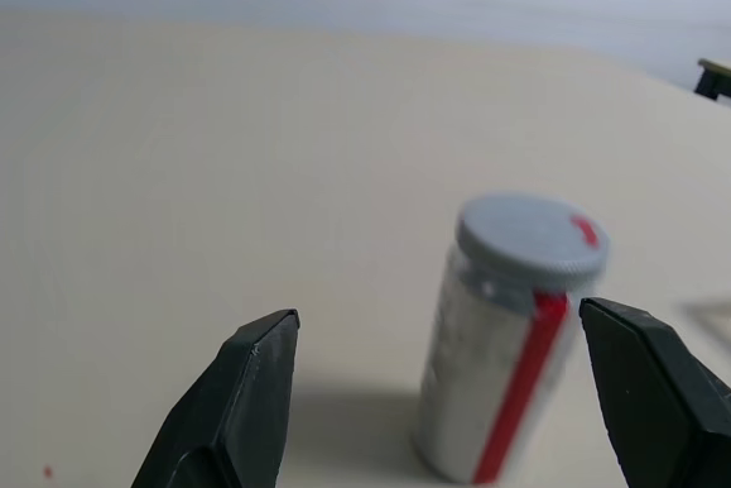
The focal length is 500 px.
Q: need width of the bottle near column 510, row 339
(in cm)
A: 4.6cm
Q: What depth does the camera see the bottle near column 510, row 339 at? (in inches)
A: 6.2in
